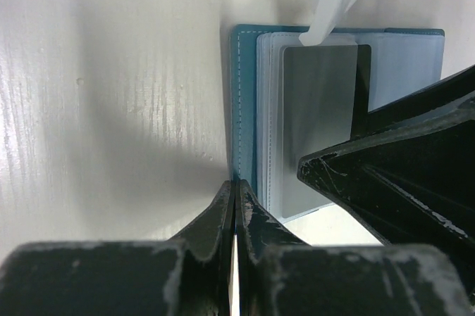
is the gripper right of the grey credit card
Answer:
no
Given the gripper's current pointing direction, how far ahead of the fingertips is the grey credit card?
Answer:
43 millimeters
